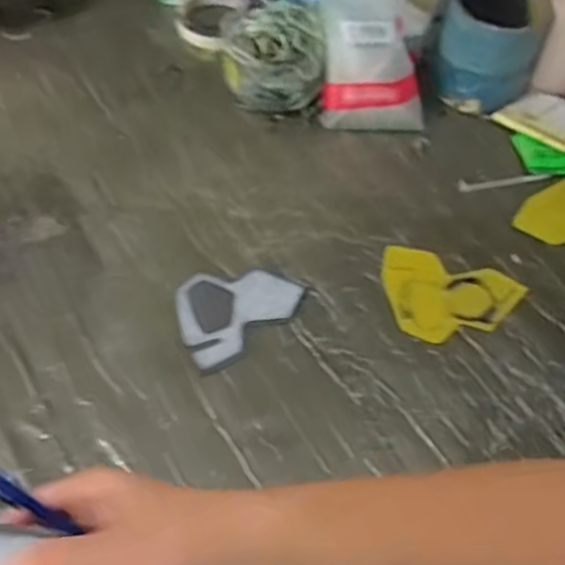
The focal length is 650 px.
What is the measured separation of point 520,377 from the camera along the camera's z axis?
1.864ft

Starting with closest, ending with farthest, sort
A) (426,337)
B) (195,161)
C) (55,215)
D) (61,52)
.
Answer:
(426,337) → (55,215) → (195,161) → (61,52)

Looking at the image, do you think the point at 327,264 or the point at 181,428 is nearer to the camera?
the point at 181,428

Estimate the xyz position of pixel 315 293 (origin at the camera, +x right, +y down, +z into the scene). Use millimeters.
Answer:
(31, 12, 611)

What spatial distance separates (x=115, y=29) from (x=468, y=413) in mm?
611

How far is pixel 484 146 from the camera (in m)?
0.743

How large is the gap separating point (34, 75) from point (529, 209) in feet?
1.833

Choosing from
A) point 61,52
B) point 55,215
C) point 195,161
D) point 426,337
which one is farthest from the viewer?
point 61,52

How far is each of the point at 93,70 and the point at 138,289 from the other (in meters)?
0.317

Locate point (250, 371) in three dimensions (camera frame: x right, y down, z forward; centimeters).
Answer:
(-2.8, 7.8, 55.9)

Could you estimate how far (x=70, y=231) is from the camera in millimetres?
638

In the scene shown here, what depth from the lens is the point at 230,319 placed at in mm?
587

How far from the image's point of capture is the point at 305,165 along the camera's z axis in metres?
0.717

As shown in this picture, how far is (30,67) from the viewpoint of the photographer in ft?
2.555

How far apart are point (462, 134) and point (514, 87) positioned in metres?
0.080

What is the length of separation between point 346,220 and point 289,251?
74 millimetres

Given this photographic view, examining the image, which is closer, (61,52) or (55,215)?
(55,215)

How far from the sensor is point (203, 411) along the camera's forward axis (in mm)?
532

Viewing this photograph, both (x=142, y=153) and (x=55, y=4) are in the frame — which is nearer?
(x=142, y=153)

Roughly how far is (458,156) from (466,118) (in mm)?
62

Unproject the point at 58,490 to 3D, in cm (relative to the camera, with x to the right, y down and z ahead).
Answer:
(-10.8, 10.1, 30.4)

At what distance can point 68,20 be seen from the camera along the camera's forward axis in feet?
2.715

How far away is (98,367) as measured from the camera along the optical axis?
1.815 ft
